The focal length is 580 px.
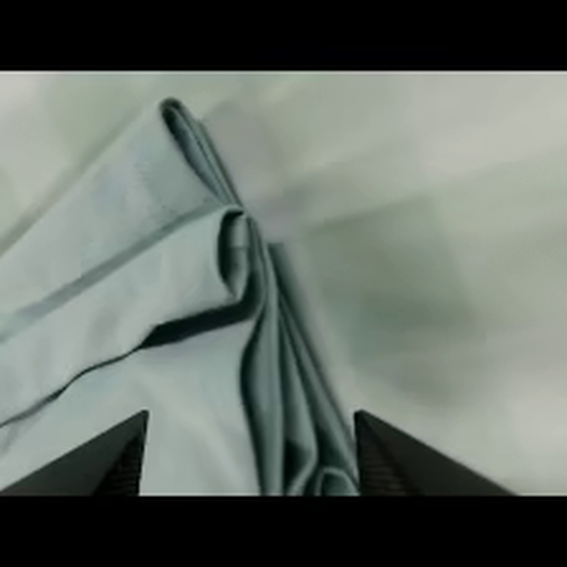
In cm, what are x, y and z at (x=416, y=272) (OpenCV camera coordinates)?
(4.7, -1.2, 16.0)

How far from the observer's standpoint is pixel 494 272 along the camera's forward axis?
15.0 centimetres

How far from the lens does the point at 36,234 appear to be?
0.812ft

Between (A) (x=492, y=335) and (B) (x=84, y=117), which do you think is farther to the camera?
(B) (x=84, y=117)

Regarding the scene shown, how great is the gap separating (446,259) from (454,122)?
0.115ft

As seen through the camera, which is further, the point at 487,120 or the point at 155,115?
the point at 155,115

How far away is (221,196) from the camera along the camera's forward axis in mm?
189

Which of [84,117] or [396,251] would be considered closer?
[396,251]

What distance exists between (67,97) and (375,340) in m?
0.142

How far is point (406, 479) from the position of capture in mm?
151

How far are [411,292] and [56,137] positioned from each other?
14.8 centimetres

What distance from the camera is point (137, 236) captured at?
0.712 feet

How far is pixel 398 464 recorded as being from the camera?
0.155m

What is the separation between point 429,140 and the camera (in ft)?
0.485

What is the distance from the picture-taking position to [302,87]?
0.162m

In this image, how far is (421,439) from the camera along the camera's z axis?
0.590 feet

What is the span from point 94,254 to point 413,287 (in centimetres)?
13.0

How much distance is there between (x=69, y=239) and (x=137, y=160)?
54 millimetres

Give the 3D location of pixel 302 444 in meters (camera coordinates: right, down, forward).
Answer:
(0.019, 0.044, 0.200)

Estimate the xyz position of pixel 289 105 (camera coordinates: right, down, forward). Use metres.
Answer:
(0.012, -0.060, 0.165)

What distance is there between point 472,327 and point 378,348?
0.029 meters
